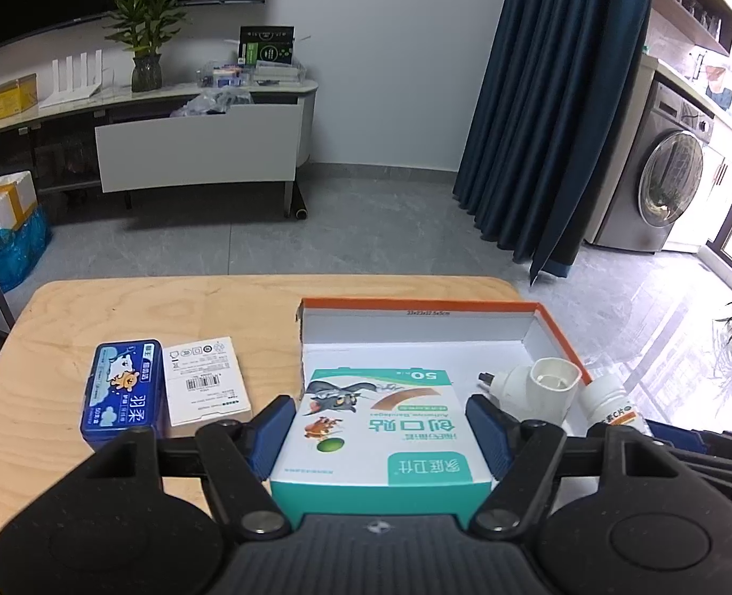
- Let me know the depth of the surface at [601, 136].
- 887 mm
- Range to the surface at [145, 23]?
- 881 mm
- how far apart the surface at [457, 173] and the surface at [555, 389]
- 1709 mm
